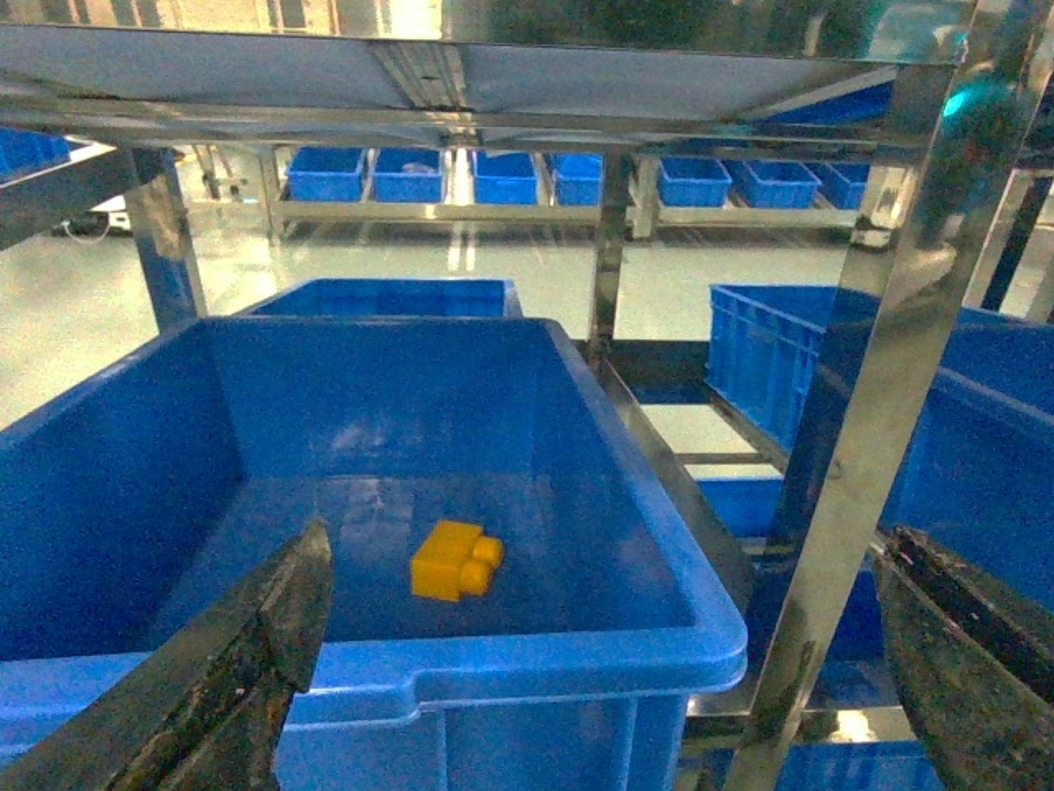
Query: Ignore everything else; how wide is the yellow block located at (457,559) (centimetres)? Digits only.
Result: 6.6
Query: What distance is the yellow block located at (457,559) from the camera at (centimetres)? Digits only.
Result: 50.7
